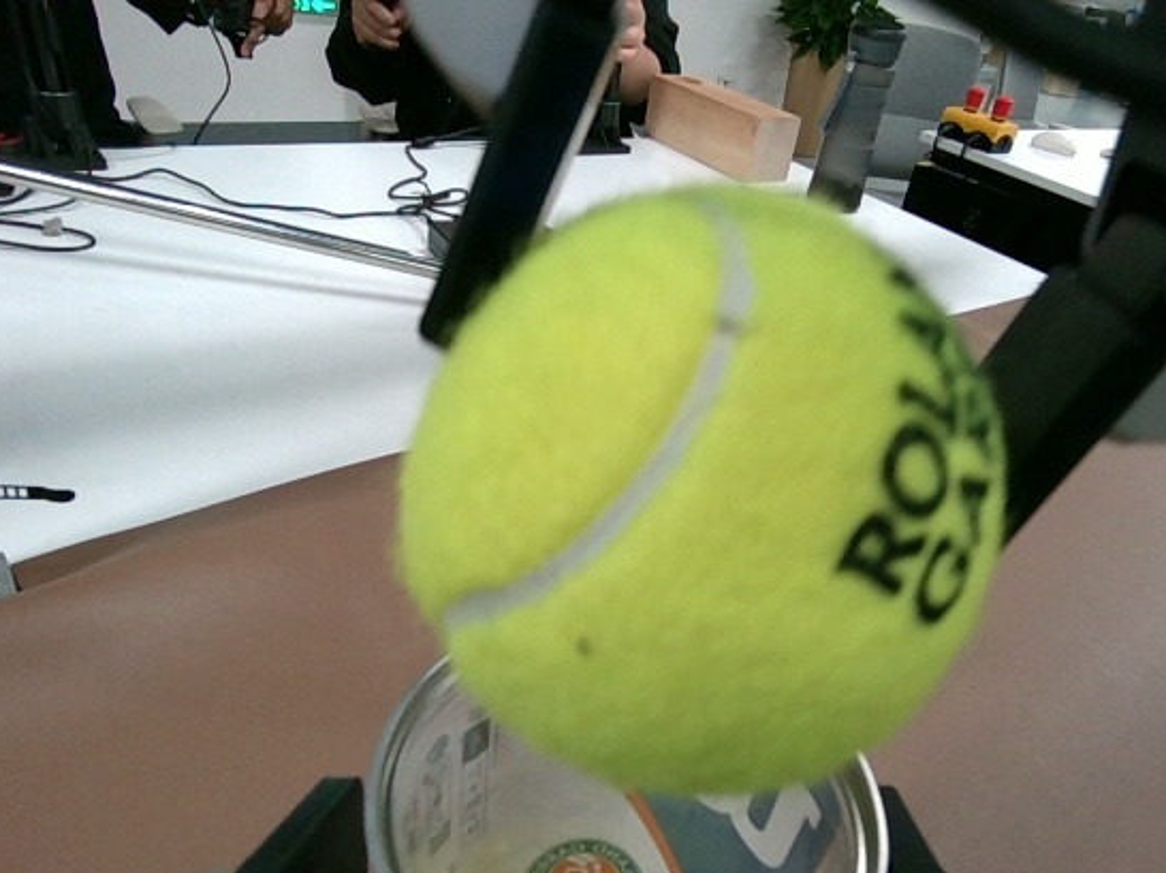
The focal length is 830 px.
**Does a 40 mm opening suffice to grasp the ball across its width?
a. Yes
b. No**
b.

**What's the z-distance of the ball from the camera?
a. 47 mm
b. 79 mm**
b.

